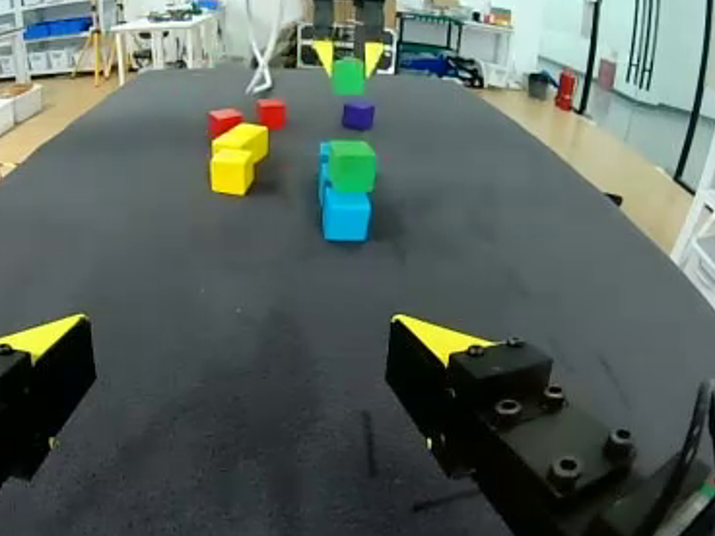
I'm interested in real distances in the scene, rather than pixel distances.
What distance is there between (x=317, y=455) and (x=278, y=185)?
0.840 feet

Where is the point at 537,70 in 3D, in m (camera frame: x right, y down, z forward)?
(2.481, -2.322, 4.542)

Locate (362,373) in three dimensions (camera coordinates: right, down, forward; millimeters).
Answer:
(4, 56, 212)

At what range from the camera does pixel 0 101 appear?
1.993 metres

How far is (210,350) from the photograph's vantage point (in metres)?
0.206

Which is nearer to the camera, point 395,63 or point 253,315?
point 253,315

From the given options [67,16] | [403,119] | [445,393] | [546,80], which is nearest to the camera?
[445,393]

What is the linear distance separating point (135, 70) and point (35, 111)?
4.350 ft

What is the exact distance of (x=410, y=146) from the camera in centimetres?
47.5

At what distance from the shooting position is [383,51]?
0.366 meters

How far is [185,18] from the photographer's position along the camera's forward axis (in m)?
2.020

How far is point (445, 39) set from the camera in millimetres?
4058

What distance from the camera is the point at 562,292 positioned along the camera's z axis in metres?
0.283

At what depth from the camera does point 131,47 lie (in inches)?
127.13

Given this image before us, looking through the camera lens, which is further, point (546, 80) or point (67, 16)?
point (546, 80)

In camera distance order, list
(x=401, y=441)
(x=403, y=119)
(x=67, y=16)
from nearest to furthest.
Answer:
(x=401, y=441) → (x=403, y=119) → (x=67, y=16)

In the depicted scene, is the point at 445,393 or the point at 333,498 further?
the point at 333,498

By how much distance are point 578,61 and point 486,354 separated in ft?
16.582

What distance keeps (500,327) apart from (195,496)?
19.4 cm

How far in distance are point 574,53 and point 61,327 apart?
5177 mm

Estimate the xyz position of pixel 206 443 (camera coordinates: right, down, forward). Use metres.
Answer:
(-0.060, 0.082, 0.163)

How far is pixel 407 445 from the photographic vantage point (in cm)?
18.0

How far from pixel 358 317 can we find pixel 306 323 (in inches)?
1.25
